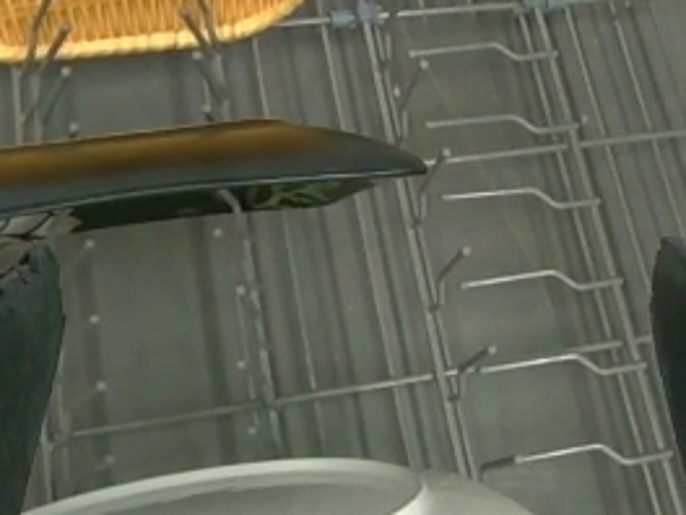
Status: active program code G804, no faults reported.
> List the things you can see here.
A metal wire rack, a dark plate with a patterned underside, part of a white dish, a woven tan basket and dark gripper fingers.
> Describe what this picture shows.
A gripper holds a dark dish above a wire rack that looks like part of a dishwasher, with a pale dish and a woven basket at the edges.
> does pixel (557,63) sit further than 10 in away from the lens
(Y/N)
Y
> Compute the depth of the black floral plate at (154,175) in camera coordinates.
12.5 in
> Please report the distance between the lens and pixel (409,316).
20.9 in
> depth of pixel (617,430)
21.1 in
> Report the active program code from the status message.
G804
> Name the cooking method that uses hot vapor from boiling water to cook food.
Steaming
